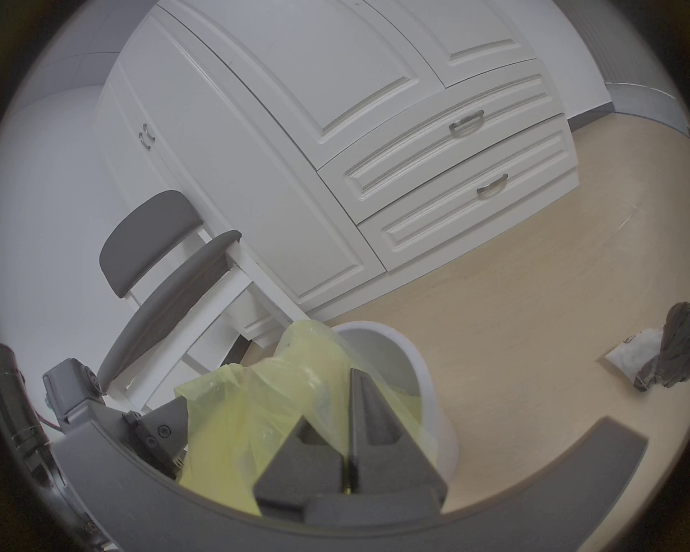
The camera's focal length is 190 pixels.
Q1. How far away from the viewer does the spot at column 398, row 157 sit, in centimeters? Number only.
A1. 40.5

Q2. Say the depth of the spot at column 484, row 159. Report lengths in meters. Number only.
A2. 0.367

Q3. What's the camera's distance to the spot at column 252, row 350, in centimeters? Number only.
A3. 98.4

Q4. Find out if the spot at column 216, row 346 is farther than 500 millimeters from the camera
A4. Yes

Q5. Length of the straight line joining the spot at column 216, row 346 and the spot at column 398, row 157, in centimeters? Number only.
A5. 121.7

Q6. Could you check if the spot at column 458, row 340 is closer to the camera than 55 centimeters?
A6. Yes

